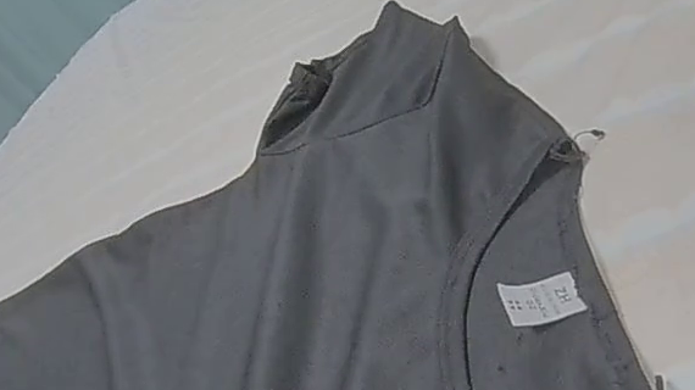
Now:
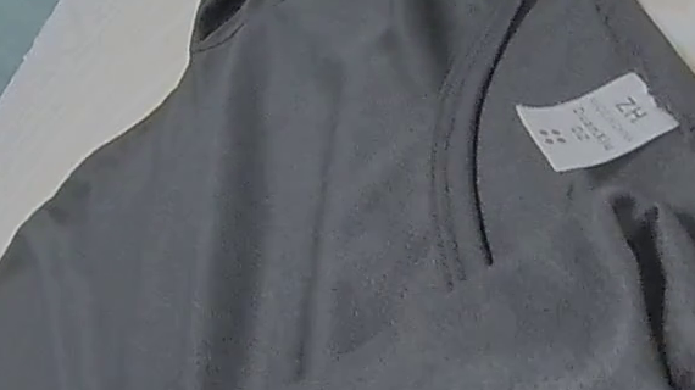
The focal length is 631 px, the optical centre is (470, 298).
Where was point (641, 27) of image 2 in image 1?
[580, 243]
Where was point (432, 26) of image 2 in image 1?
[452, 204]
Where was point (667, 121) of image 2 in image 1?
[581, 305]
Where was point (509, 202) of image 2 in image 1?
[484, 338]
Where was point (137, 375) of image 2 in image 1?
out of view
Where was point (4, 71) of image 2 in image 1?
[26, 76]
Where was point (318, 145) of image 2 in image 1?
[362, 266]
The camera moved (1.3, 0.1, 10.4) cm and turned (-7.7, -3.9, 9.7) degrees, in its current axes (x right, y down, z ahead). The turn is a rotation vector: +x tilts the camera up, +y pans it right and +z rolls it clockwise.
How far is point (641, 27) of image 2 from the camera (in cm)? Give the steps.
In image 1: (580, 243)
Lens distortion: too large to triangulate
Estimated depth ≈ 14.5 cm
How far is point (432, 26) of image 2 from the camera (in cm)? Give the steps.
In image 1: (452, 204)
Lens distortion: too large to triangulate
Estimated depth ≈ 19.0 cm
